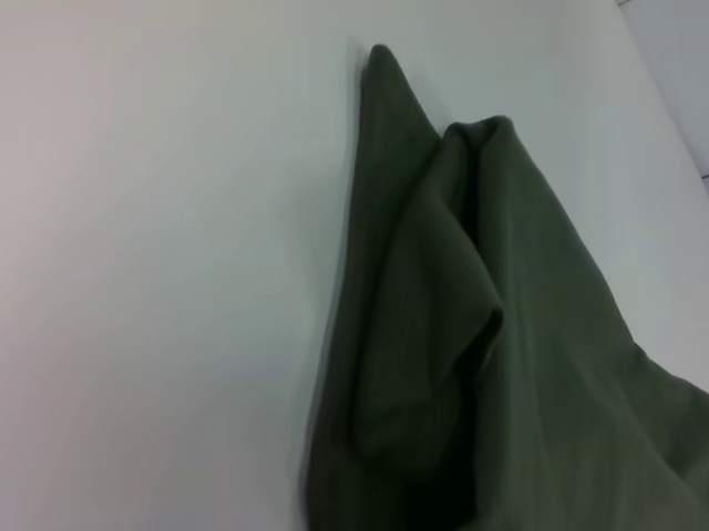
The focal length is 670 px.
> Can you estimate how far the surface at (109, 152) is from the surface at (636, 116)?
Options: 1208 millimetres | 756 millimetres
756 millimetres
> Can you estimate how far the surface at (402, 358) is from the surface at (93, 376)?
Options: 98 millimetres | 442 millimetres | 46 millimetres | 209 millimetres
98 millimetres
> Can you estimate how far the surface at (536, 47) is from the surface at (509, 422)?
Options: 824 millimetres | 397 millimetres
397 millimetres
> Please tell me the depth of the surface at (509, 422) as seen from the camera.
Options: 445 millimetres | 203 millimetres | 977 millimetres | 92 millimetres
203 millimetres
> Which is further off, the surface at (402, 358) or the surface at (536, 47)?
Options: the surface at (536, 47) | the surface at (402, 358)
the surface at (536, 47)
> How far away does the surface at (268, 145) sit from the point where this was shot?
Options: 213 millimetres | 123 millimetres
213 millimetres
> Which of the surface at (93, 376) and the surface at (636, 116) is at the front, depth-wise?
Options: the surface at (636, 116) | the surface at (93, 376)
the surface at (93, 376)
